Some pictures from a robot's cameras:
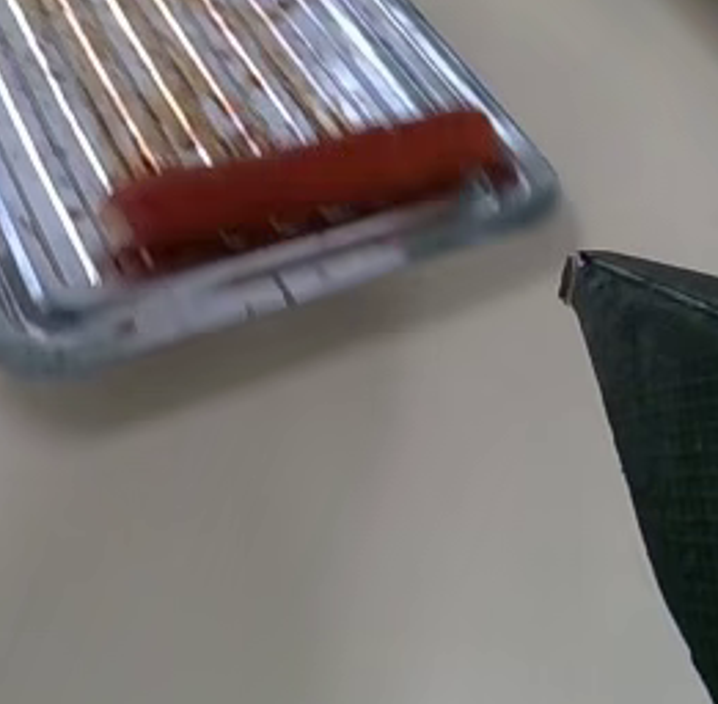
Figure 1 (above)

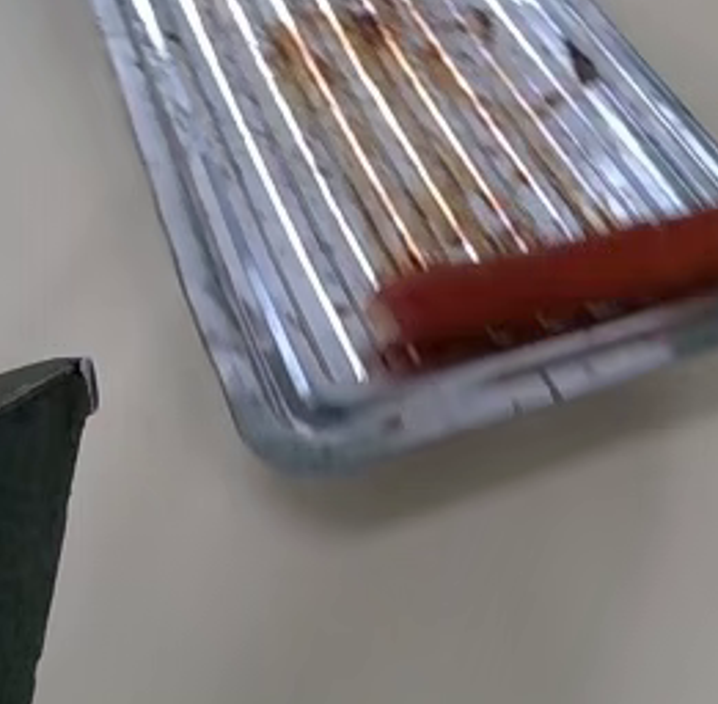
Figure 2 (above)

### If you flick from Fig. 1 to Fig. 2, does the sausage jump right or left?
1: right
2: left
1

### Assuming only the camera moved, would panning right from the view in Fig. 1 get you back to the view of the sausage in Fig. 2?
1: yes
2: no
2

